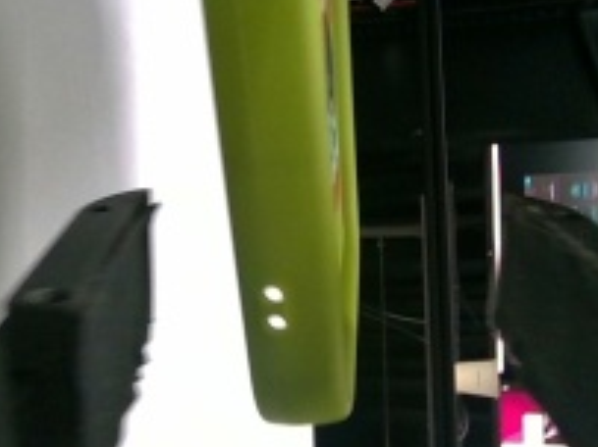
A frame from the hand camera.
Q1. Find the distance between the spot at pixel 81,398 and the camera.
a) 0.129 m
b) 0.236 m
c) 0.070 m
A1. c

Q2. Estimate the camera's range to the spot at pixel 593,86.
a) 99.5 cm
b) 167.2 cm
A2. b

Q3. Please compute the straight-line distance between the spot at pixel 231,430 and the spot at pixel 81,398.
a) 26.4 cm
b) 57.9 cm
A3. a

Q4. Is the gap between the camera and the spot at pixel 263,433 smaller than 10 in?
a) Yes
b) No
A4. b

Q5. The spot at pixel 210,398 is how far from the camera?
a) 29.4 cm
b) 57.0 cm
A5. a

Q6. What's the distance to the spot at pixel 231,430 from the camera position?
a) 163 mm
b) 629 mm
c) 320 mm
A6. c

